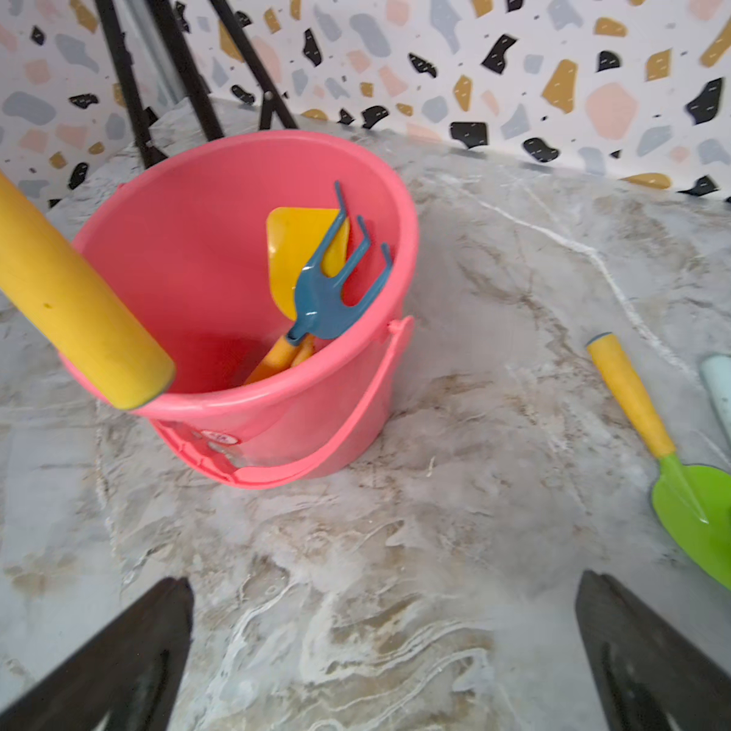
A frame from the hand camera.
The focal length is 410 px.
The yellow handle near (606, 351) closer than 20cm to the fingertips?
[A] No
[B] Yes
A
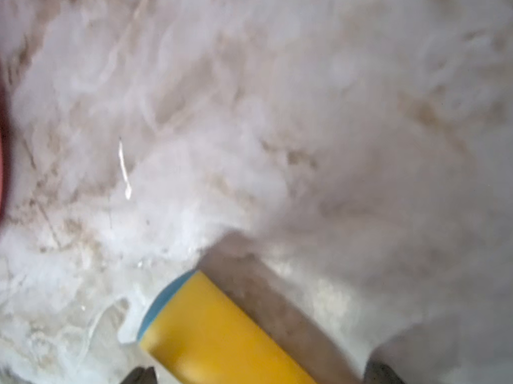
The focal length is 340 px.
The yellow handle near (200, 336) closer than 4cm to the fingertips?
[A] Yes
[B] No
A
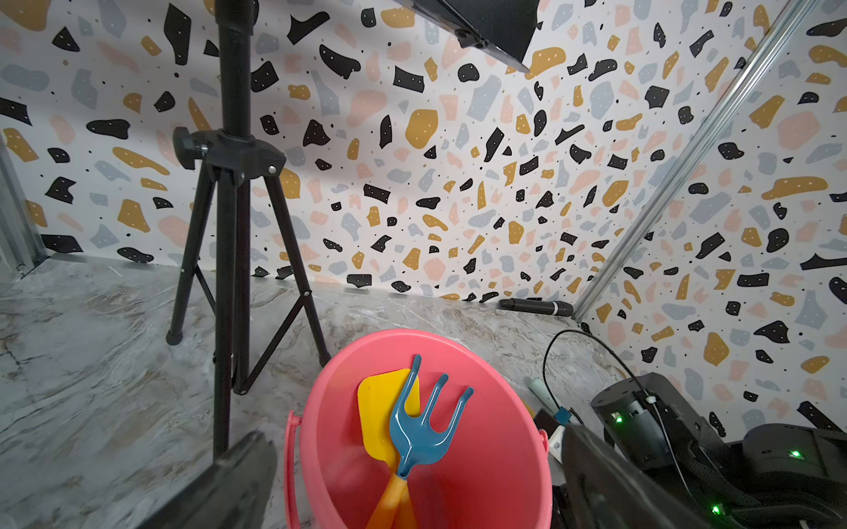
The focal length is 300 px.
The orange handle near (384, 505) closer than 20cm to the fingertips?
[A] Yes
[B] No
B
